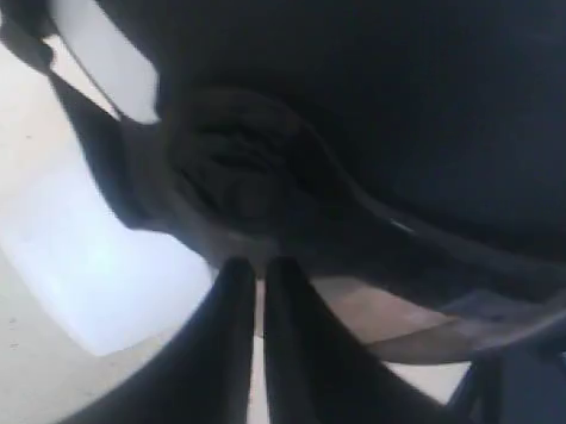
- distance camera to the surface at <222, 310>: 9.3cm
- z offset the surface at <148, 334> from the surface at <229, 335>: 28.2cm
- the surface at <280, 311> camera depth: 9.4cm
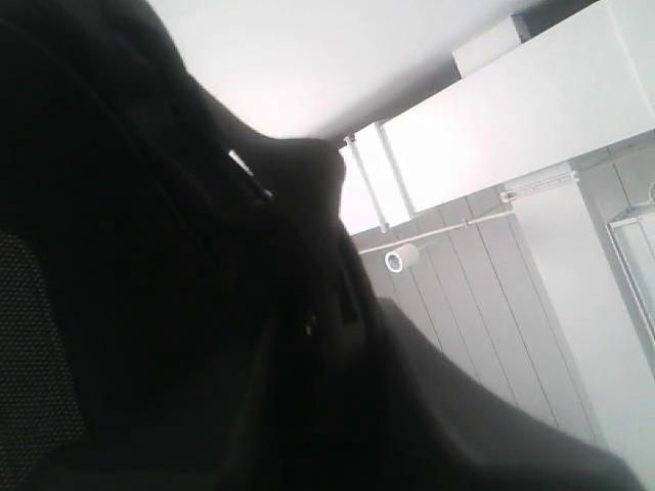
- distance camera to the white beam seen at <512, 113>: 271.6cm
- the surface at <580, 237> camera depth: 276.2cm
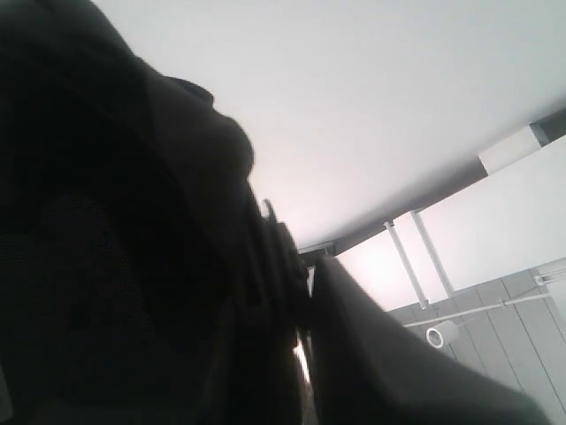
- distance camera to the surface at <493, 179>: 289.8cm
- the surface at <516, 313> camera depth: 428.1cm
